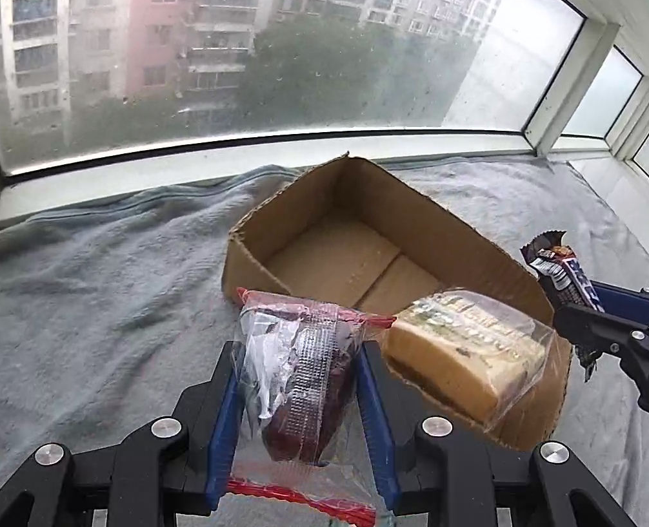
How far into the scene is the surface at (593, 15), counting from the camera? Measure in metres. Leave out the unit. 0.463
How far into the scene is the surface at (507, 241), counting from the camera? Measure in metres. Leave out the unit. 0.455
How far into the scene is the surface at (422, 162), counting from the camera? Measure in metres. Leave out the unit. 0.511
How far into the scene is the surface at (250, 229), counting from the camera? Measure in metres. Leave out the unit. 0.269
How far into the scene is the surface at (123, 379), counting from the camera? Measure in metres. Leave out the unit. 0.220
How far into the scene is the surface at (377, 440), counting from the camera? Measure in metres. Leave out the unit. 0.075
